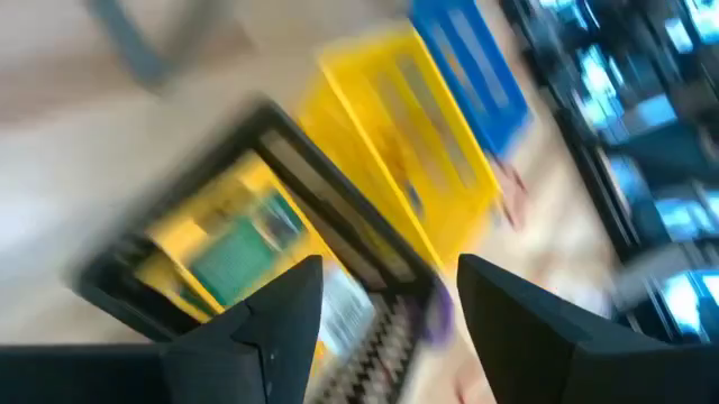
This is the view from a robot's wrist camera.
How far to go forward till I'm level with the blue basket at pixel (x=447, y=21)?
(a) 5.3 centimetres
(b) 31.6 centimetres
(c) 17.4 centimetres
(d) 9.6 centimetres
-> b
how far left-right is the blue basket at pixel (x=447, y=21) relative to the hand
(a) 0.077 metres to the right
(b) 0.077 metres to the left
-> a
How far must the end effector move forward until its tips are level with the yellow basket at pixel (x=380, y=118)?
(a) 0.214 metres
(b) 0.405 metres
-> a
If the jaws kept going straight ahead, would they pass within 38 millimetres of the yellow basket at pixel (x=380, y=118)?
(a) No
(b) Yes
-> b
